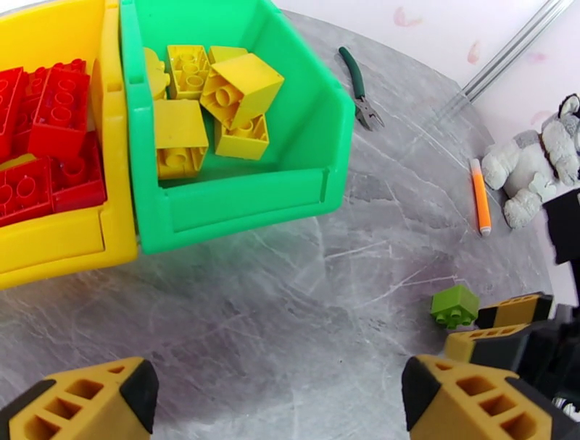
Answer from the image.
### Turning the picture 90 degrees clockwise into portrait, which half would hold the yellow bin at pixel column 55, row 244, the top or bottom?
top

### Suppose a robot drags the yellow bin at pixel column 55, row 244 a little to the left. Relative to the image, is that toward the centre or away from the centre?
away from the centre

